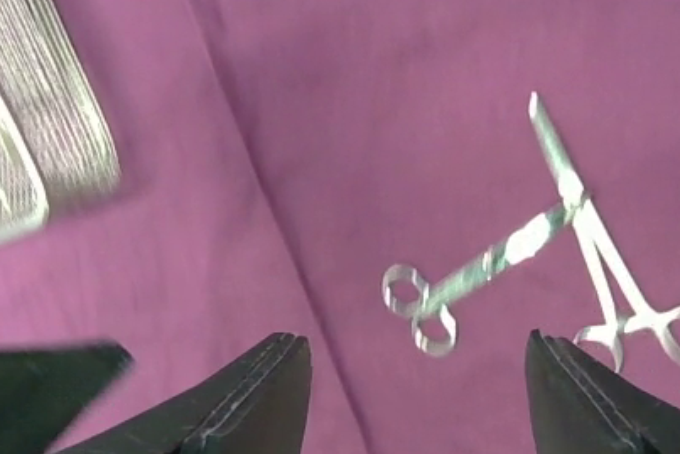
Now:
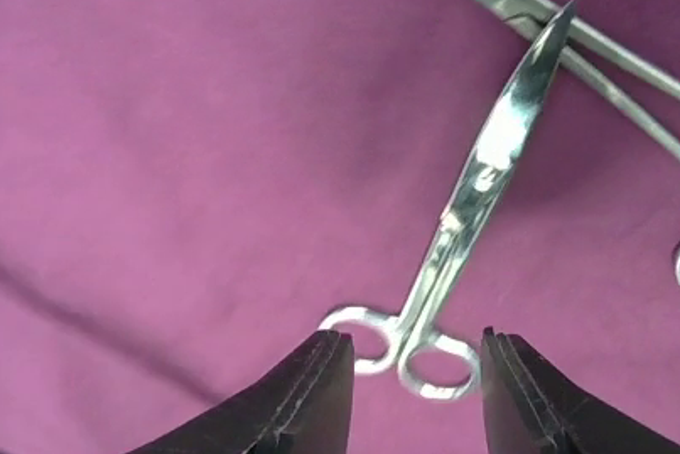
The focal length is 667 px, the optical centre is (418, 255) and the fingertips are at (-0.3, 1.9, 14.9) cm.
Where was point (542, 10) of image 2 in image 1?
[576, 202]
